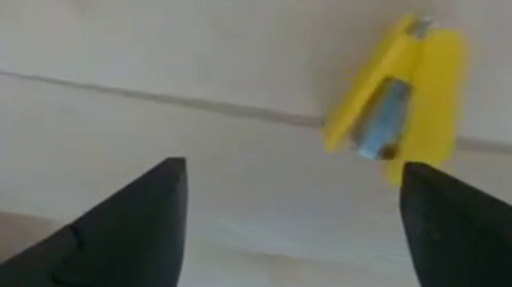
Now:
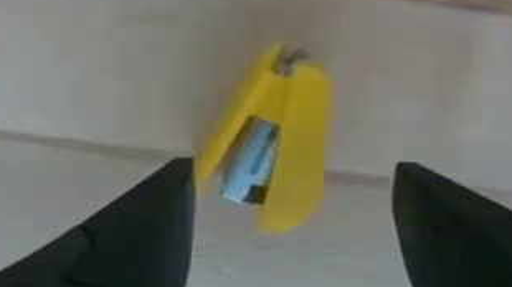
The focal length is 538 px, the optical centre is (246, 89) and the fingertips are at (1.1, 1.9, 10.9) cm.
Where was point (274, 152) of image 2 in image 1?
[407, 111]
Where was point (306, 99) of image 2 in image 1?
[439, 60]
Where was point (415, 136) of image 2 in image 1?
out of view
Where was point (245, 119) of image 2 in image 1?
[380, 79]
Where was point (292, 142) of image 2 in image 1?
[424, 101]
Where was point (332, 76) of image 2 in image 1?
[464, 39]
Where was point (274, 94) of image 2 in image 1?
[409, 55]
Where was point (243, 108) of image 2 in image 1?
[378, 68]
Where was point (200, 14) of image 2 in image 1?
out of view
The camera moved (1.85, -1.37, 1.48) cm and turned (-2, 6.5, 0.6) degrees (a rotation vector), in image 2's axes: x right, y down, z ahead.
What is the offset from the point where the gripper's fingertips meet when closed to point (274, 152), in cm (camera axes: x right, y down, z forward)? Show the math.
In image 1: (407, 111)
Lens distortion: small
Corrected for the turn = (407, 111) rotated by (2, -6.5, -0.6) degrees = (342, 91)
Disparity in x = 342 - 274 = 68 px
Pixels from centre = 342 - 246 = 96 px
Depth = (focal length * move right - pixels from centre * move ahead) / disparity = (538 * 1.85 - 96 * 1.48) / 68 = (995.3 - 142.08) / 68 = 853.22 / 68 = 12.5 cm
Right of the camera = (x - centre x) * depth / focal length = (274 - 246) * 12.5 / 538 = 0.7 cm
Down from the camera = (y - centre y) * depth / focal length = (152 - 89) * 12.5 / 538 = 1.5 cm
From the fingertips = (right, down, depth) - fingertips = (0.7, 1.5, 12.5) - (1.1, 1.9, 10.9) = (-0.4, -0.4, 1.6) cm
Would closing now pinch that exact spot? no
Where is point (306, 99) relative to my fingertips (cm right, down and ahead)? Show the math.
In image 1: (439, 60)
Lens distortion: small
Corrected for the turn = (439, 60) rotated by (2, -6.5, -0.6) degrees = (373, 41)
Disparity in x = 373 - 306 = 67 px
Pixels from centre = 373 - 246 = 127 px
Depth = (focal length * move right - pixels from centre * move ahead) / disparity = (538 * 1.85 - 127 * 1.48) / 67 = (995.3 - 187.96) / 67 = 807.34 / 67 = 12.0 cm
Right of the camera = (x - centre x) * depth / focal length = (306 - 246) * 12.0 / 538 = 1.3 cm
Down from the camera = (y - centre y) * depth / focal length = (99 - 89) * 12.0 / 538 = 0.2 cm
From the fingertips = (right, down, depth) - fingertips = (1.3, 0.2, 12.0) - (1.1, 1.9, 10.9) = (0.2, -1.7, 1.1) cm
Would closing now pinch that exact spot? no
